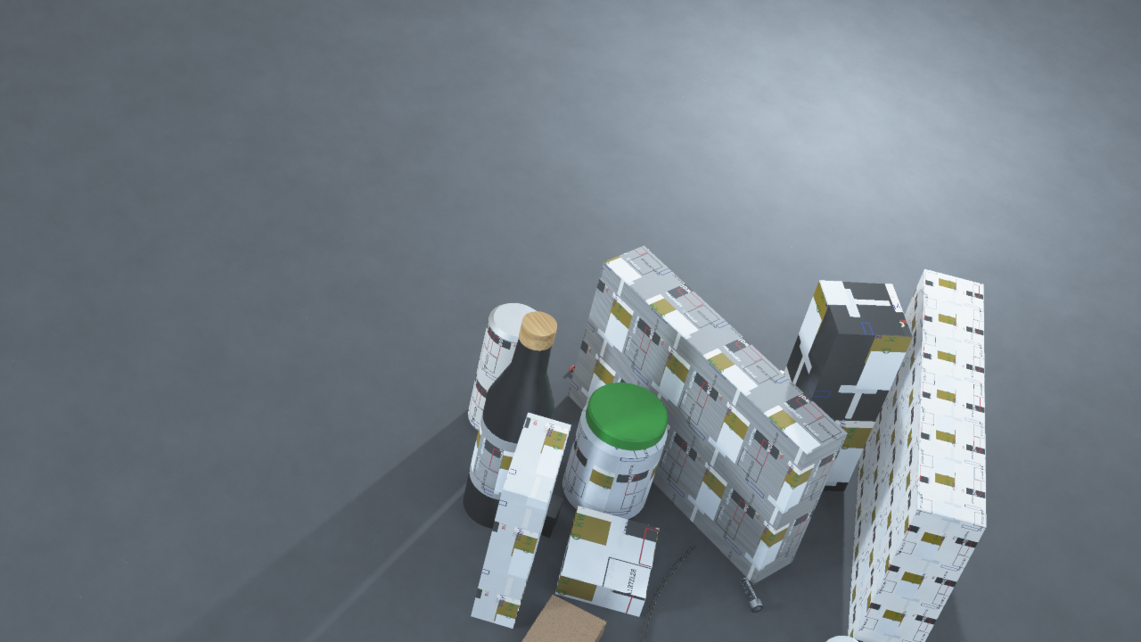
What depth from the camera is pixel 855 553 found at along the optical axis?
1671mm

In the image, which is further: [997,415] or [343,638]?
[997,415]

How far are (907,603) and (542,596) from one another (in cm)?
31.8

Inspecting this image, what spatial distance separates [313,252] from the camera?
1845 mm

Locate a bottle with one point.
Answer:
(510, 415)

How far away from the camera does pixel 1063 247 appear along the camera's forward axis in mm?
2106

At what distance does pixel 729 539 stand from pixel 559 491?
0.17m

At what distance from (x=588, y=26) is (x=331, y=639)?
1022 millimetres

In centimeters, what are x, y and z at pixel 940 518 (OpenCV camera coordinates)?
(30.5, 16.2, 146.1)

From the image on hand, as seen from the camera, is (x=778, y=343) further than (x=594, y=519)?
Yes

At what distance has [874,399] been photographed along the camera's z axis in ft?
5.41

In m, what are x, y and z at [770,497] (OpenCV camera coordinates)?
(0.177, 0.156, 1.569)

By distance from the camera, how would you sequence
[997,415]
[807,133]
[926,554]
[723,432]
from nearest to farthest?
[926,554]
[723,432]
[997,415]
[807,133]

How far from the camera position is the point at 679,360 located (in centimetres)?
160.5

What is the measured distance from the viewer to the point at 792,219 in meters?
2.04

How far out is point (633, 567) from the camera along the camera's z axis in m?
1.58

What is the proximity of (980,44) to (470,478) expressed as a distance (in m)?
1.16

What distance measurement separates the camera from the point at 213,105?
1.99 m
